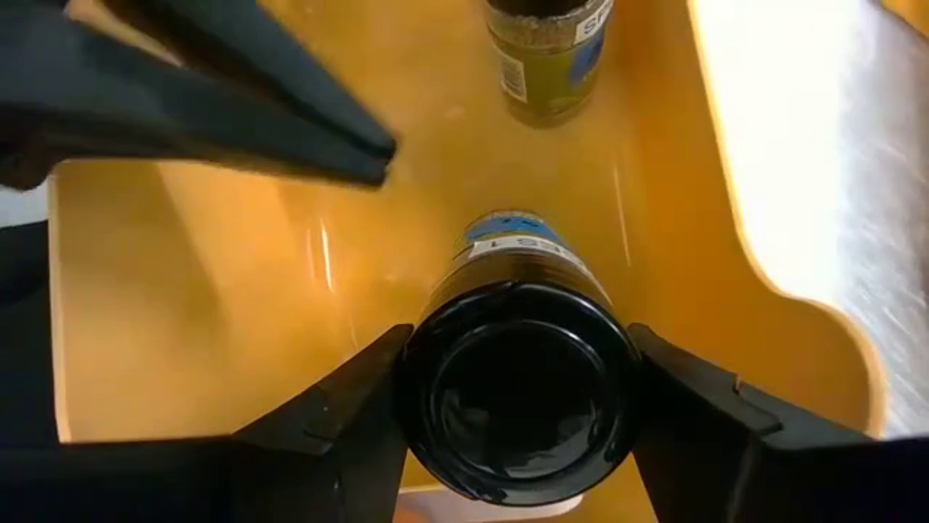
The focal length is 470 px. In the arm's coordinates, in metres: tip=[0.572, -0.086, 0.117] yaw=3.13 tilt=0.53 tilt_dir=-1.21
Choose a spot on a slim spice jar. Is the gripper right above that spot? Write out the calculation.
Slim spice jar: pixel (516, 392)
Spot straight below the gripper: (518, 342)
Error right in the image ≈ 0.002 m
Error up in the image ≈ -0.008 m
Image right, in the arm's axes = (cos(yaw), sin(yaw)) = (cos(3.13), sin(3.13)) = (-1.000, 0.012)
Image up, in the arm's axes = (-sin(yaw), cos(yaw)) = (-0.012, -1.000)
Move = error right × image right + error up × image up = 0.002 × (-1.000, 0.012) + (-0.008) × (-0.012, -1.000) = (-0.002, 0.008) m
New position = tip + move = (0.572, -0.086) + (-0.002, 0.008) = (0.570, -0.078) m
Distance to move = √((-0.002)² + 0.008²) = 0.008 m
Lined up (within 0.02 m)? 0.008 < 0.02, so yes
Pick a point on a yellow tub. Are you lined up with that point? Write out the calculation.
Yellow tub: pixel (218, 291)
Spot straight below the gripper: (518, 342)
Error right in the image ≈ -0.109 m
Error up in the image ≈ 0.016 m
Image right, in the arm's axes = (cos(yaw), sin(yaw)) = (cos(3.13), sin(3.13)) = (-1.000, 0.012)
Image up, in the arm's axes = (-sin(yaw), cos(yaw)) = (-0.012, -1.000)
Move = error right × image right + error up × image up = -0.109 × (-1.000, 0.012) + 0.016 × (-0.012, -1.000) = (0.109, -0.017) m
New position = tip + move = (0.572, -0.086) + (0.109, -0.017) = (0.681, -0.103) m
Distance to move = √(0.109² + (-0.017)²) = 0.110 m
Lined up (within 0.02 m)? 0.110 ≥ 0.02, so no
